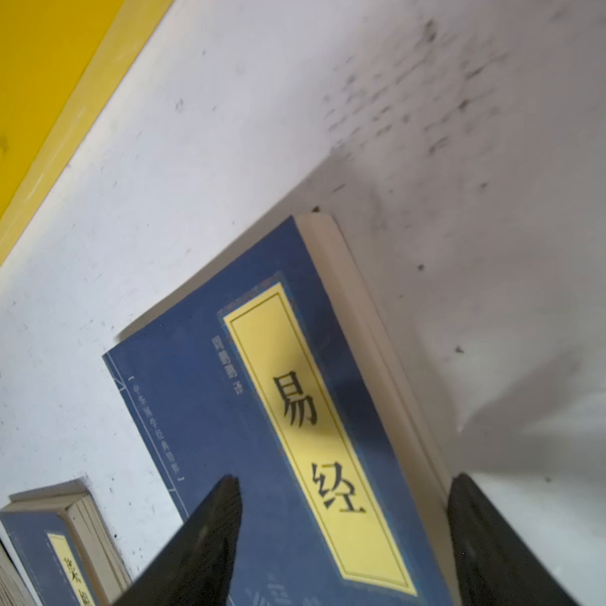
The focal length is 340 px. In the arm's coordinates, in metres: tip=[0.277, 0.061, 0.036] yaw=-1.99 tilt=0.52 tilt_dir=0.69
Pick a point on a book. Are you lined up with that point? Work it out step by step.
Book: pixel (260, 382)
Going straight down, the gripper lands at: (349, 478)
Offset right in the image ≈ -0.033 m
Offset up in the image ≈ 0.022 m
Image right, in the arm's axes = (cos(yaw), sin(yaw)) = (cos(-1.99), sin(-1.99)) = (-0.407, -0.913)
Image up, in the arm's axes = (-sin(yaw), cos(yaw)) = (0.913, -0.407)
Move = offset right · image right + offset up · image up = -0.033 · (-0.407, -0.913) + 0.022 · (0.913, -0.407) = (0.034, 0.021) m
Target = tip + move = (0.277, 0.061) + (0.034, 0.021) = (0.311, 0.082) m
Distance to move = √(0.034² + 0.021²) = 0.040 m
Lined up (within 0.02 m)? 0.040 ≥ 0.02, so no
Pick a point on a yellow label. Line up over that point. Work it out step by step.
Yellow label: pixel (263, 326)
Going straight down, the gripper lands at: (349, 478)
Offset right in the image ≈ -0.030 m
Offset up in the image ≈ 0.039 m
Image right, in the arm's axes = (cos(yaw), sin(yaw)) = (cos(-1.99), sin(-1.99)) = (-0.407, -0.913)
Image up, in the arm's axes = (-sin(yaw), cos(yaw)) = (0.913, -0.407)
Move = offset right · image right + offset up · image up = -0.030 · (-0.407, -0.913) + 0.039 · (0.913, -0.407) = (0.048, 0.012) m
Target = tip + move = (0.277, 0.061) + (0.048, 0.012) = (0.325, 0.073) m
Distance to move = √(0.048² + 0.012²) = 0.049 m
Already lined up (within 0.02 m)? 0.049 ≥ 0.02, so no
